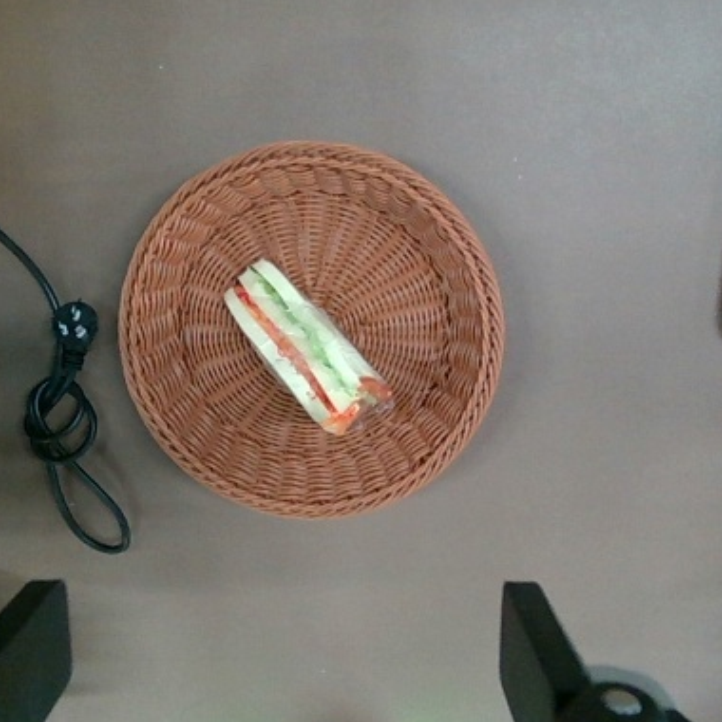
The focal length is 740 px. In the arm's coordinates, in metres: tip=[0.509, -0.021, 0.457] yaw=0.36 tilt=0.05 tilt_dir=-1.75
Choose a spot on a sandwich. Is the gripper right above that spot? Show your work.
Sandwich: at (304, 346)
Where the gripper would land: (343, 306)
Error right in the picture ≈ -0.025 m
Error up in the picture ≈ -0.016 m
Picture right, in the arm's axes = (cos(yaw), sin(yaw)) = (cos(0.36), sin(0.36)) = (0.936, 0.352)
Picture up, in the arm's axes = (-sin(yaw), cos(yaw)) = (-0.352, 0.936)
Move = error right × picture right + error up × picture up = -0.025 × (0.936, 0.352) + (-0.016) × (-0.352, 0.936) = (-0.018, -0.024) m
New position = tip + move = (0.509, -0.021) + (-0.018, -0.024) = (0.491, -0.045) m
Distance to move = √((-0.018)² + (-0.024)²) = 0.030 m
Lined up (within 0.02 m)? 0.030 ≥ 0.02, so no
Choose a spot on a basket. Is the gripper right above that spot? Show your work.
Basket: at (437, 270)
Where the gripper would land: (343, 306)
Error right in the picture ≈ 0.075 m
Error up in the picture ≈ 0.029 m
Picture right, in the arm's axes = (cos(yaw), sin(yaw)) = (cos(0.36), sin(0.36)) = (0.936, 0.352)
Picture up, in the arm's axes = (-sin(yaw), cos(yaw)) = (-0.352, 0.936)
Move = error right × picture right + error up × picture up = 0.075 × (0.936, 0.352) + 0.029 × (-0.352, 0.936) = (0.060, 0.054) m
New position = tip + move = (0.509, -0.021) + (0.060, 0.054) = (0.569, 0.033) m
Distance to move = √(0.060² + 0.054²) = 0.081 m
Lined up (within 0.02 m)? 0.081 ≥ 0.02, so no
